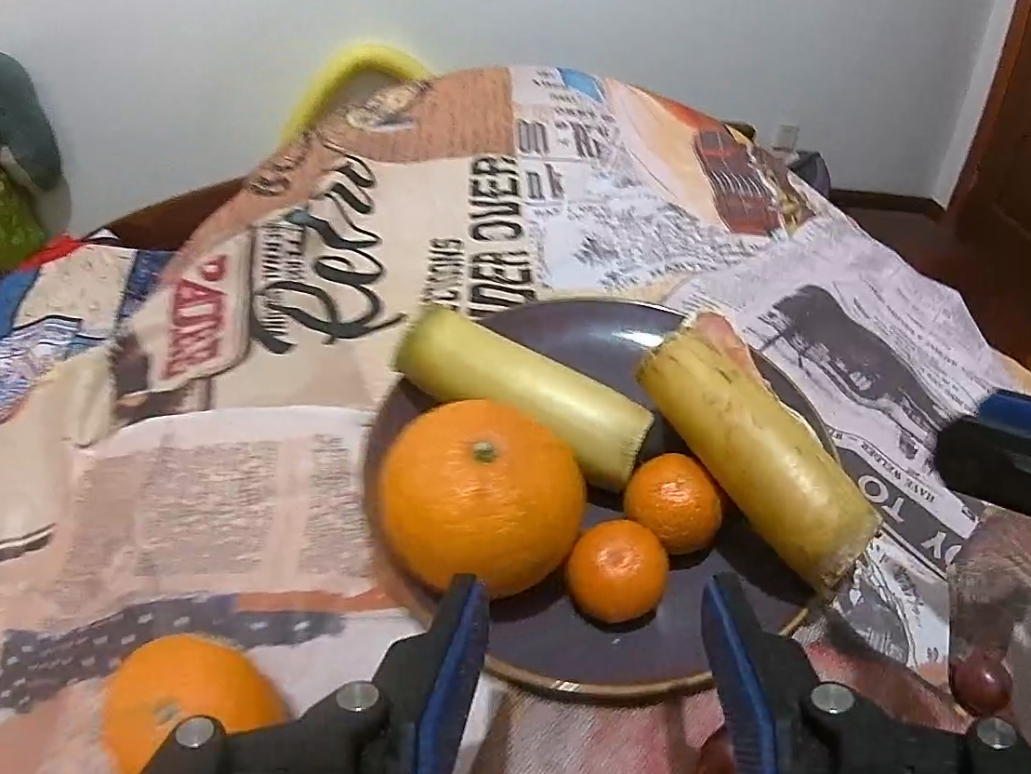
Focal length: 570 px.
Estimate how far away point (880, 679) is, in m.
0.18
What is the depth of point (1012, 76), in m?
1.33
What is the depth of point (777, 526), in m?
0.18
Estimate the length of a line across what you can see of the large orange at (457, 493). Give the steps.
Physical span ≈ 6.5 cm
Edges: (378, 482), (582, 512)
Apparent span = √((582 − 378)² + (512 − 482)²) = 206 px
